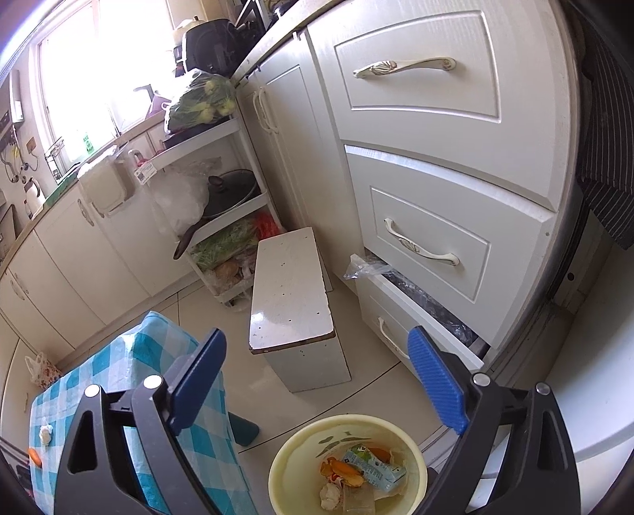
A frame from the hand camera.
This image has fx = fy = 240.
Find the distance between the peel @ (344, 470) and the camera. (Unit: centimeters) about 33.9 centimeters
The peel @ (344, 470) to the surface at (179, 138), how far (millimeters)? about 922 millimeters
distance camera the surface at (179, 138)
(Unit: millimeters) about 567 millimeters
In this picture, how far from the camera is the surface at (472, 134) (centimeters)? about 15.7 centimeters
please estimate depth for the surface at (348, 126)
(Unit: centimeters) about 31.9 centimeters
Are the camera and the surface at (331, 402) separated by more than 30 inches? no
